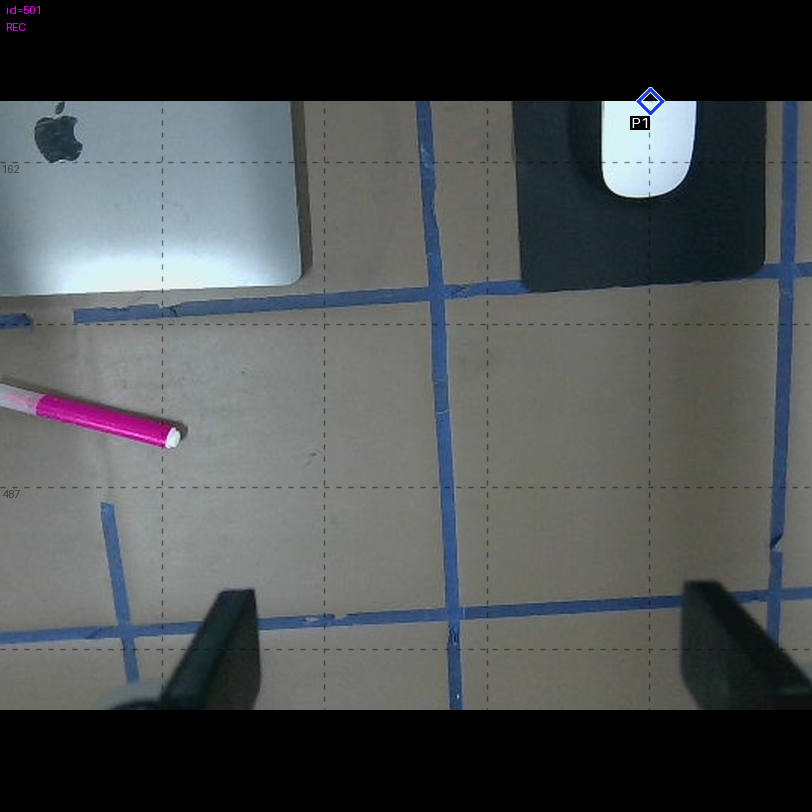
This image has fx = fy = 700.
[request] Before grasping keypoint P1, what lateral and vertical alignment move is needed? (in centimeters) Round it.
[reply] You point straight at keypoint P1 after moving 13 centimeters right and 18 centimeters up.
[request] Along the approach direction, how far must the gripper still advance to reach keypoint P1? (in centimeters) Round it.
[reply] The gripper's remaining advance to be level with keypoint P1 is 29 centimeters.
